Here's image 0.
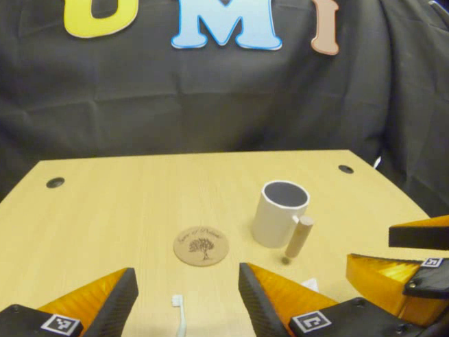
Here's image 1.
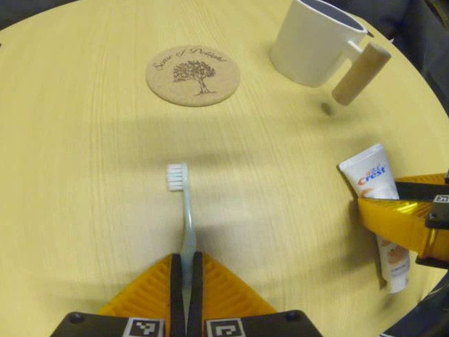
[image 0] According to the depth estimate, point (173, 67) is 69.1 cm from the camera.
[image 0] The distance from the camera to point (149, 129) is 78.4 cm.
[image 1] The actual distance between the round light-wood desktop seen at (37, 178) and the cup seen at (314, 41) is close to 29.3 cm.
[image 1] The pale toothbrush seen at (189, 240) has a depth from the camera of 14.3 cm.
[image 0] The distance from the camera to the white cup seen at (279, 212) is 32.9 cm.
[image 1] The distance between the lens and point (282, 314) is 7.0 cm.
